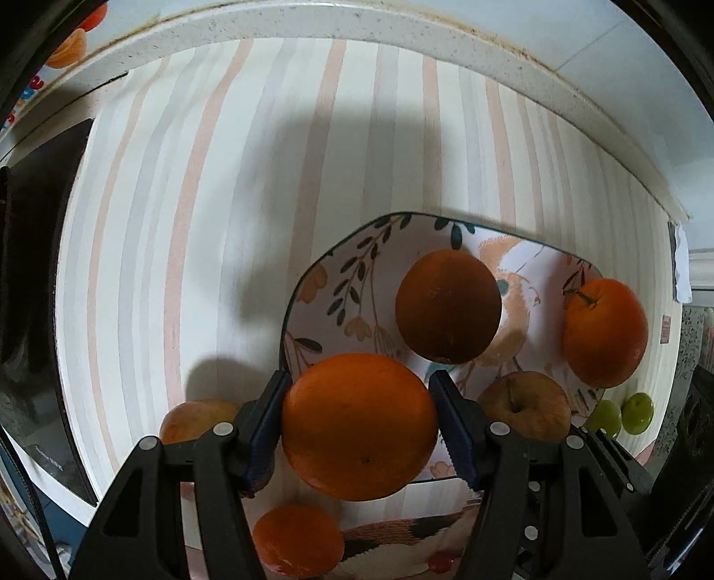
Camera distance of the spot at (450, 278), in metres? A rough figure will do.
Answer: That's 0.11 m.
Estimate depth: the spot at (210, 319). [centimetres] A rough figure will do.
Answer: 15 cm, roughly.
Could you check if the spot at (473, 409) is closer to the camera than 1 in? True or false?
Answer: false
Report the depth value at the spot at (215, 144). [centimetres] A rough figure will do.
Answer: It's roughly 14 cm from the lens.
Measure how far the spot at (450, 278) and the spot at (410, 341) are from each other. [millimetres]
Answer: About 35 mm apart.
